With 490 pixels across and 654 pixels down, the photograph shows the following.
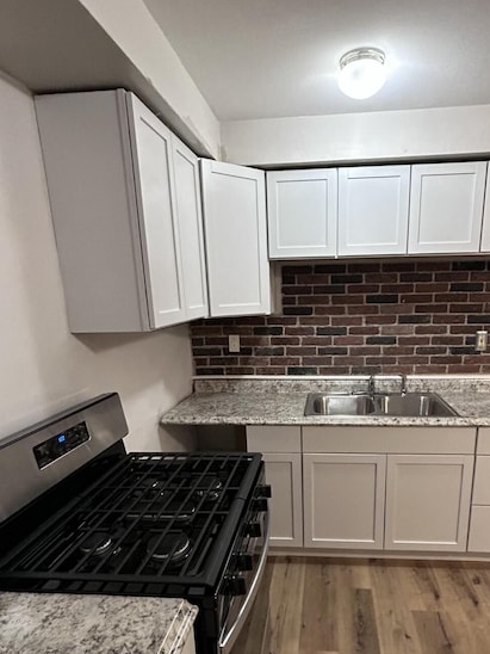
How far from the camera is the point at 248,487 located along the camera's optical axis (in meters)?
1.34

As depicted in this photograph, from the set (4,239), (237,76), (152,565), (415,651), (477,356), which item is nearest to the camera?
(152,565)

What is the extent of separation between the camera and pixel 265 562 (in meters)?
1.38

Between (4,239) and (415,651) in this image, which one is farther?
(415,651)

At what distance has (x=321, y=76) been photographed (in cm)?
201

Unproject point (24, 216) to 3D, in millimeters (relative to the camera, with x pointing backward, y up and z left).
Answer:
(-1420, 307, 644)

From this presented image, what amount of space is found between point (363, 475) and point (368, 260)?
129 cm

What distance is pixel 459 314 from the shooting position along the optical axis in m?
2.59

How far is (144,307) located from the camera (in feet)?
5.06

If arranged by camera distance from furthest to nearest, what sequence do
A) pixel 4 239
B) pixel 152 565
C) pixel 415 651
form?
pixel 415 651, pixel 4 239, pixel 152 565

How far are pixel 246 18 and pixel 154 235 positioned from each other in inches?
30.6

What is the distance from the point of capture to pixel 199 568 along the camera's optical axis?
36.6 inches

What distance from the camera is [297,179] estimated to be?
7.99 ft

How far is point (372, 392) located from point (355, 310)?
52 cm

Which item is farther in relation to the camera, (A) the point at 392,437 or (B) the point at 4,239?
(A) the point at 392,437

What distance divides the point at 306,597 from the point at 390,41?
2416mm

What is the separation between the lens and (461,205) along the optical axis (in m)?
2.26

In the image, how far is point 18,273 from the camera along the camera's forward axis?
1369 mm

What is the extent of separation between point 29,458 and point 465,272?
247 centimetres

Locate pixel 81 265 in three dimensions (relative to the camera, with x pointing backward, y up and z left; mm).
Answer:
(-1551, 186, 535)

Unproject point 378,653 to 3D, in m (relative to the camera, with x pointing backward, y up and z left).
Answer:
(-1.58, -1.38, -0.56)

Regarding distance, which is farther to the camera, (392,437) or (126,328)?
(392,437)

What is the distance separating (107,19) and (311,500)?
207 centimetres
